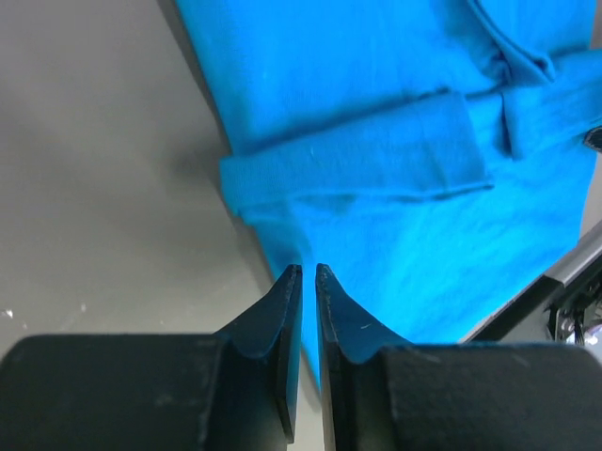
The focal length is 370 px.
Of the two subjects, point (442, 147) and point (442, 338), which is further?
point (442, 338)

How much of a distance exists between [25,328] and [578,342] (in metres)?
0.491

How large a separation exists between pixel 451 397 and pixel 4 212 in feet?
0.437

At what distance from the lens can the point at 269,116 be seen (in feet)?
0.421

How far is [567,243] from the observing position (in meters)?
0.277

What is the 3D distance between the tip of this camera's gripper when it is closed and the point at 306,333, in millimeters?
47

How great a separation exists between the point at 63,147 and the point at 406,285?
0.566 ft

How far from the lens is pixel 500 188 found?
0.215 meters

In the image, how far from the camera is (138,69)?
114 millimetres

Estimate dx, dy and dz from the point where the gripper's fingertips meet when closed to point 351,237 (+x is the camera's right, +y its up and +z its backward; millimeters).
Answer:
(20, 14, -18)

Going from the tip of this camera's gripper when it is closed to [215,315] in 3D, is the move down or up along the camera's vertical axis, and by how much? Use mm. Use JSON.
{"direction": "down", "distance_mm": 21}

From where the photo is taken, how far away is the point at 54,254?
0.122 metres

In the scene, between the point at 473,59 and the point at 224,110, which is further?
the point at 473,59

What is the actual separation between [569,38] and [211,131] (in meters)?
0.210

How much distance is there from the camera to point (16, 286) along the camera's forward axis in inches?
4.74

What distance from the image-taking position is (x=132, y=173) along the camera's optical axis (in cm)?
12.5

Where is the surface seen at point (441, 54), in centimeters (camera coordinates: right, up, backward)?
(5.9, 7.5, -15.9)

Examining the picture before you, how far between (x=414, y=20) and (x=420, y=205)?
0.266 feet

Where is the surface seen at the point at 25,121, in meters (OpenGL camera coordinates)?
(-0.081, 0.030, -0.105)

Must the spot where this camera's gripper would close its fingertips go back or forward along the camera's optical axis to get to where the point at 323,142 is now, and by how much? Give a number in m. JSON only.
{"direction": "back", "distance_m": 0.019}

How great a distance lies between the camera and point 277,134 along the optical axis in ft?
0.434

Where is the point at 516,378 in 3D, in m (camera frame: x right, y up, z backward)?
(0.018, -0.013, -0.031)

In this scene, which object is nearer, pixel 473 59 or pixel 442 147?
pixel 442 147

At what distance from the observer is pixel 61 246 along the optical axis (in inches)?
4.83

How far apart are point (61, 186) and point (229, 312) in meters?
0.086

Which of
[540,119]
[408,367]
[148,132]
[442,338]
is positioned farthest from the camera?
[442,338]

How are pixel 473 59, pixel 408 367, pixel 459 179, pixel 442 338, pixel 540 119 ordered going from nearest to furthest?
pixel 408 367, pixel 459 179, pixel 473 59, pixel 540 119, pixel 442 338
